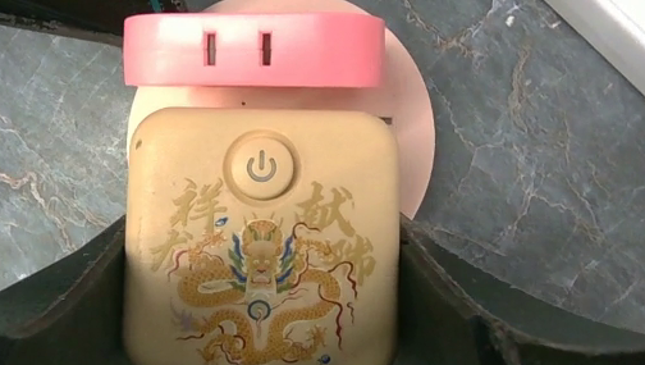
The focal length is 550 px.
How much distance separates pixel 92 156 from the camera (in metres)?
0.21

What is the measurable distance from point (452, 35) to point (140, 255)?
0.15 m

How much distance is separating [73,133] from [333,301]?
0.15 metres

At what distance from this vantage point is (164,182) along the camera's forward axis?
0.355ft

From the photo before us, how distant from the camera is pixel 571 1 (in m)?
0.19

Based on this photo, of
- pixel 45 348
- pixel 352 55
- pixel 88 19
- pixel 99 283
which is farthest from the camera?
pixel 88 19

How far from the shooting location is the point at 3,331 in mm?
68

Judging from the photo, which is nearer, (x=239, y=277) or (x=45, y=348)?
(x=45, y=348)

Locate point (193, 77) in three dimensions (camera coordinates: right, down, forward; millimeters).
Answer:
(-28, -23, 116)

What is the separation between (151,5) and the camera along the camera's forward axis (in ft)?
0.53

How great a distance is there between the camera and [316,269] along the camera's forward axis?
0.359 ft

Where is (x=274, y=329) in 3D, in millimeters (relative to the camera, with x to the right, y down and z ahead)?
(-10, 29, 109)

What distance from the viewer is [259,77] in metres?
0.12

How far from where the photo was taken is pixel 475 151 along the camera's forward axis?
208mm

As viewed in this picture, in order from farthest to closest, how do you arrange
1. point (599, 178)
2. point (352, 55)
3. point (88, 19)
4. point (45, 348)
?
point (599, 178) → point (88, 19) → point (352, 55) → point (45, 348)

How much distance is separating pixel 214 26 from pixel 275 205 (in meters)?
0.04

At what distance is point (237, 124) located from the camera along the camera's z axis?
0.360ft

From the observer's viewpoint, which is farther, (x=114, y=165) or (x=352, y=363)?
(x=114, y=165)

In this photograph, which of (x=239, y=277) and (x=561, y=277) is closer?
(x=239, y=277)

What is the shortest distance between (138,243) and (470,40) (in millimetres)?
148

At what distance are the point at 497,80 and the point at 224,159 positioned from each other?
132 mm

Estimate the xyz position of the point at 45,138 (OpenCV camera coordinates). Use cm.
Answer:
(-11.1, -1.7, 21.2)

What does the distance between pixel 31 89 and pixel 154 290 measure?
0.15 m
